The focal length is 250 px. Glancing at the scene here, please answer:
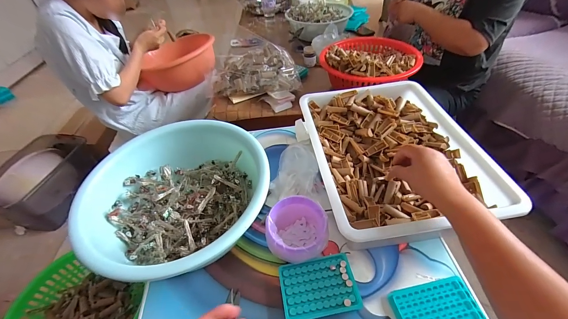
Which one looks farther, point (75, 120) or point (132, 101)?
point (75, 120)

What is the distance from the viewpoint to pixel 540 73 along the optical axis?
1.000 m

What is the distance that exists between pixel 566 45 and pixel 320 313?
160.6 cm

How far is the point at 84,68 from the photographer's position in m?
0.797

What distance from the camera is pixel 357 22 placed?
1304mm

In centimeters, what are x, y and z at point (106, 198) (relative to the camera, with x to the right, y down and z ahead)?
(-36.8, 8.1, 52.4)

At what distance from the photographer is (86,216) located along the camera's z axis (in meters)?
0.459

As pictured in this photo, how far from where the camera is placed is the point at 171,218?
1.715 ft

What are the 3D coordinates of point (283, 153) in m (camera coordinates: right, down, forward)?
(0.000, -0.016, 0.630)

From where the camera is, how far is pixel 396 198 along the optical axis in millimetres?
484

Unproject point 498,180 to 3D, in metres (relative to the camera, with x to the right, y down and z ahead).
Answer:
(0.388, 0.038, 0.458)

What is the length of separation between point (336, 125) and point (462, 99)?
0.785 metres

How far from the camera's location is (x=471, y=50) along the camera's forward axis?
0.860 meters

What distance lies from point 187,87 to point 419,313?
106.8 centimetres

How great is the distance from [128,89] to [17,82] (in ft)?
6.299

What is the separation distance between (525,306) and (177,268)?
466 mm

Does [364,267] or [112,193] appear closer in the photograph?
[364,267]

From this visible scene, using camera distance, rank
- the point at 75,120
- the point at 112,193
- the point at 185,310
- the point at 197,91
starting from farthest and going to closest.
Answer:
the point at 75,120 → the point at 197,91 → the point at 112,193 → the point at 185,310

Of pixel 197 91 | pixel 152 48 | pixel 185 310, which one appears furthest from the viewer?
pixel 197 91

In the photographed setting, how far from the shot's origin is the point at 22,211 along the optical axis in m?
1.023

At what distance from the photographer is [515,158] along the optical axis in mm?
1039

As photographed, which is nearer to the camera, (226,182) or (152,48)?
(226,182)

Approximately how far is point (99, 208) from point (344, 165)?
510mm
